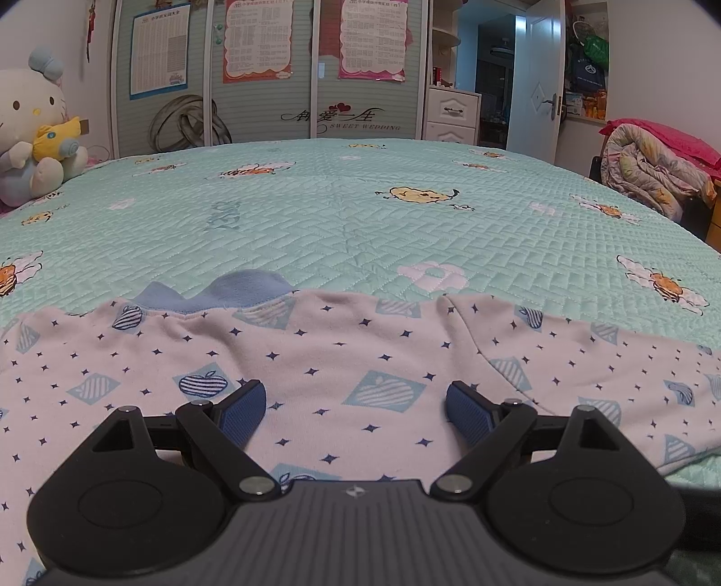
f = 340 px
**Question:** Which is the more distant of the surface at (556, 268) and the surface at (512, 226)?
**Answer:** The surface at (512, 226).

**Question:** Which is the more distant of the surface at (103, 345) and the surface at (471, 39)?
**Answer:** The surface at (471, 39).

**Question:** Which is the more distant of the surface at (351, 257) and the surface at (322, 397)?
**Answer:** The surface at (351, 257).

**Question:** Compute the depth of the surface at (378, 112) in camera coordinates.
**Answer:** Approximately 186.2 centimeters.

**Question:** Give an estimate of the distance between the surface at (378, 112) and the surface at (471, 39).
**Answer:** Approximately 332.1 centimeters.

